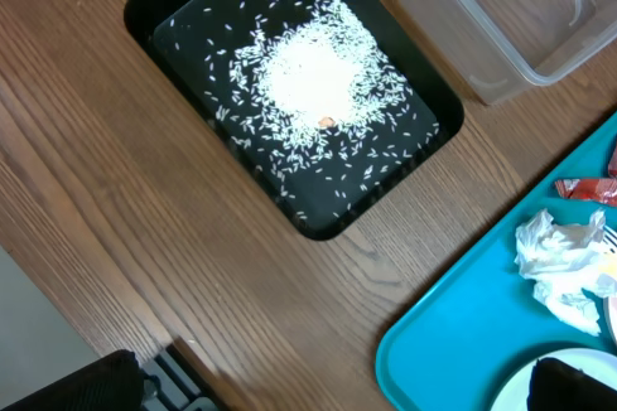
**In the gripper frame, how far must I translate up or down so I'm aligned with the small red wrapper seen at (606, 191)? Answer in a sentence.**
Go 0.068 m down.

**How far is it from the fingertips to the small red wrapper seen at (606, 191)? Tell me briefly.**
Approximately 0.401 m.

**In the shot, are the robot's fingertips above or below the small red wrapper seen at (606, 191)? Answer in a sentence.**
The robot's fingertips appear below the small red wrapper seen at (606, 191) in the shot.

